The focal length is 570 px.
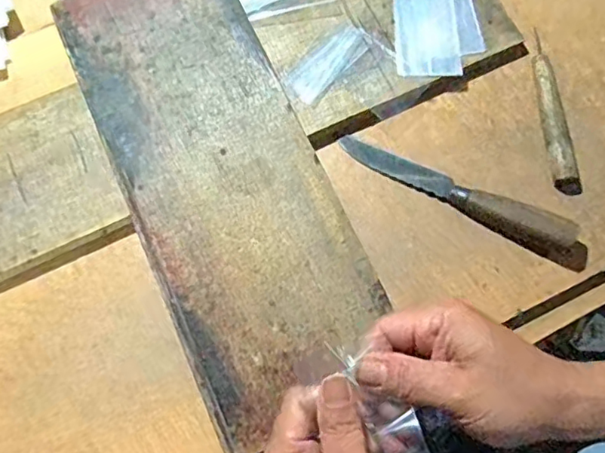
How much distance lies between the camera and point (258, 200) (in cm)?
53.4

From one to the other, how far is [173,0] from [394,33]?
0.774 feet

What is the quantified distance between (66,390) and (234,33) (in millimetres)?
377

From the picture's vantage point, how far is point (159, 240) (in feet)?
1.735

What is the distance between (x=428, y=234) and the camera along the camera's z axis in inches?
22.18

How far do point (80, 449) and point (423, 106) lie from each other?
18.43 inches

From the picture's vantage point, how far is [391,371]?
33.0 cm

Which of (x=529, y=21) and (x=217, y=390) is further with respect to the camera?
(x=529, y=21)

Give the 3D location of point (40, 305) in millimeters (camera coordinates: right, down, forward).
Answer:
(-251, 74, 561)

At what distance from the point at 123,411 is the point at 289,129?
0.301 m

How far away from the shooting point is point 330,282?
51.8 centimetres

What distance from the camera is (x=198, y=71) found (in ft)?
1.836

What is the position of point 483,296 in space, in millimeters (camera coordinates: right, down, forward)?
(174, 66, 541)

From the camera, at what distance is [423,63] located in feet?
1.915

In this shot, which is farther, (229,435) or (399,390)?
(229,435)

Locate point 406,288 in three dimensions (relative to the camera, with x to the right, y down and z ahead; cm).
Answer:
(10.1, 5.8, 54.6)

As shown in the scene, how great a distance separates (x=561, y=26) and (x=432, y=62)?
0.556ft

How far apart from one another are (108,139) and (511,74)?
0.429 m

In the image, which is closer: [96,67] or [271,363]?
[271,363]

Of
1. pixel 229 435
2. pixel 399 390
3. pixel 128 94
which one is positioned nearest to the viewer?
pixel 399 390

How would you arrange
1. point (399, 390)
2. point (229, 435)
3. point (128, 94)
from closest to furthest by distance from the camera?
point (399, 390) → point (229, 435) → point (128, 94)

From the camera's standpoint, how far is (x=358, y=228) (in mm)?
566

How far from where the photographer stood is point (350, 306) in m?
0.514
